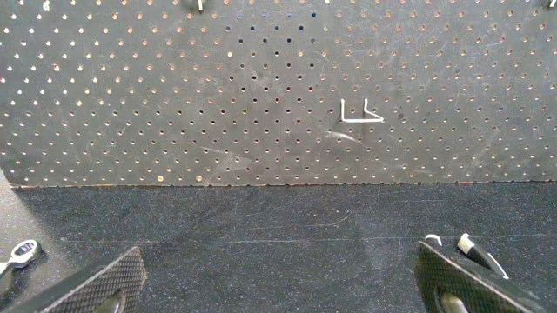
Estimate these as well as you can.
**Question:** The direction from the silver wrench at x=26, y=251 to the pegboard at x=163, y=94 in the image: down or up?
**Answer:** Up.

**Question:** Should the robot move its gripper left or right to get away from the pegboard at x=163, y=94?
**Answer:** Right.

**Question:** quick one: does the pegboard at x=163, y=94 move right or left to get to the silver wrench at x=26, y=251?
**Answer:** Left.

